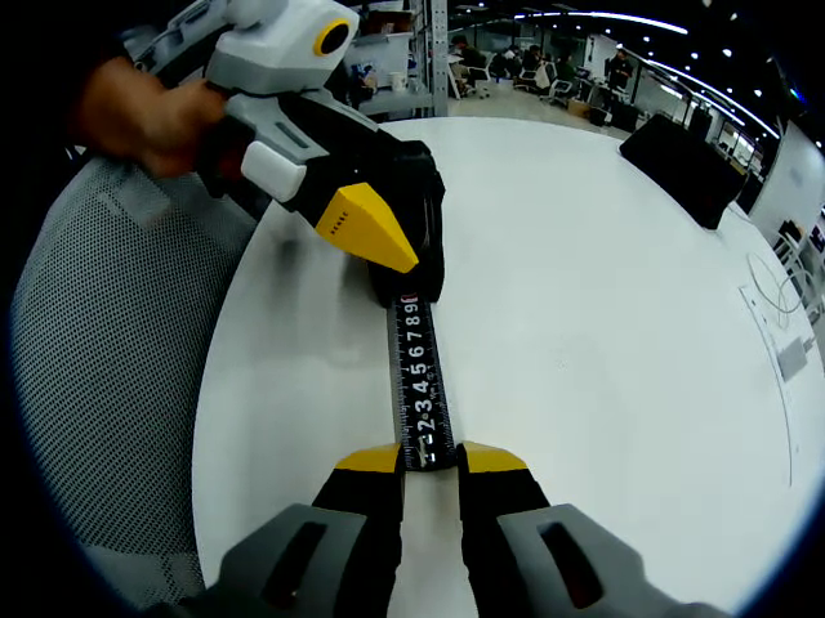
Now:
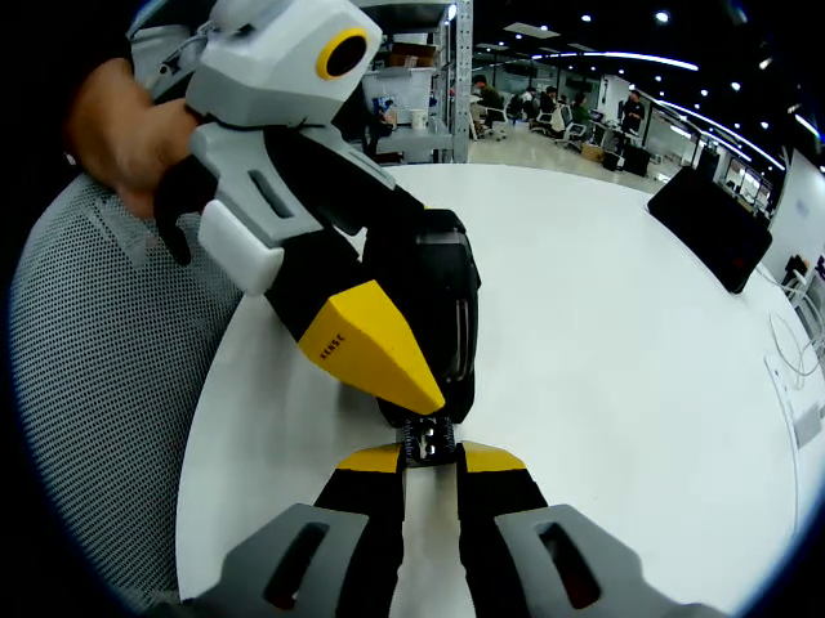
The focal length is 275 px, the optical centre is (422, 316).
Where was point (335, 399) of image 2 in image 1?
[339, 301]
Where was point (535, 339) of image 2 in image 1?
[503, 247]
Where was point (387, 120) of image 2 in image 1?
[367, 84]
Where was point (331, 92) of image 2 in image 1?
[324, 64]
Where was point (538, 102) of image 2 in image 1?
[520, 60]
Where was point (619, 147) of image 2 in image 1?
[606, 103]
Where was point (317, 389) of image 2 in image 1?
[324, 296]
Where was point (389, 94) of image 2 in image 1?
[368, 60]
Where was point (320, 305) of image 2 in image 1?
[332, 195]
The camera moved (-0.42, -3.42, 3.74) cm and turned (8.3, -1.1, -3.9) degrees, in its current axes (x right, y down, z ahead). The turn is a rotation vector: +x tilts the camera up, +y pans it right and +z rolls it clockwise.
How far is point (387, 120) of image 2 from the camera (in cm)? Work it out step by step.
In image 1: (367, 84)
Lens distortion: too large to triangulate
Depth by eye ≈ 80.9 cm
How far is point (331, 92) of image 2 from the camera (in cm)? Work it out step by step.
In image 1: (324, 64)
Lens distortion: too large to triangulate
Depth by eye ≈ 9.8 cm
